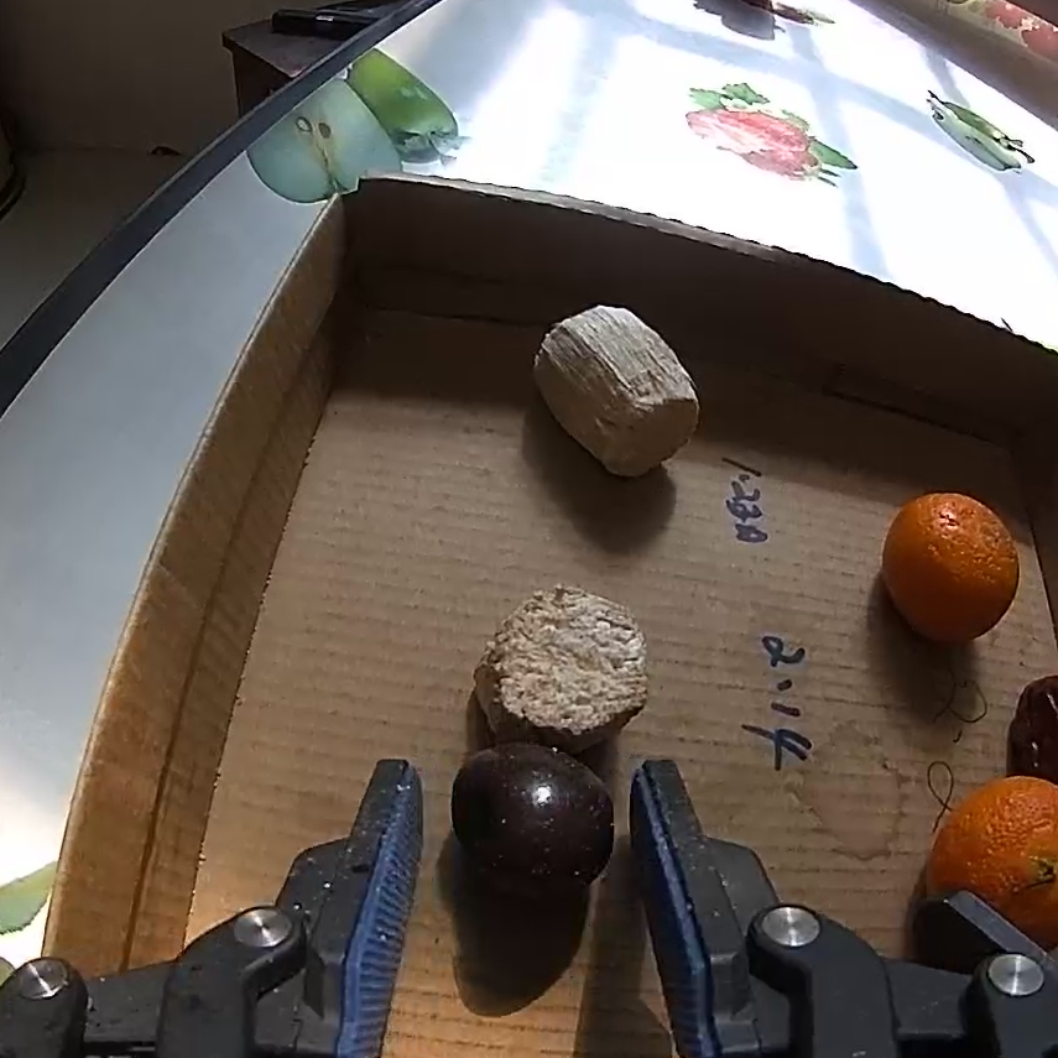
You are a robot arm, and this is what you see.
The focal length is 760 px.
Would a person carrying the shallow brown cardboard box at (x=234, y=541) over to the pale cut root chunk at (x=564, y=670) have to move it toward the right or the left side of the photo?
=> right
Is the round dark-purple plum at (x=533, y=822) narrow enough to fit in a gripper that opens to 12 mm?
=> No.
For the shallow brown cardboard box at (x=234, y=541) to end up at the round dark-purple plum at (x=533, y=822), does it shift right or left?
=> right
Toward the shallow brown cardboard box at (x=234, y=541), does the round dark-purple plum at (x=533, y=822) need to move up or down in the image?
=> up
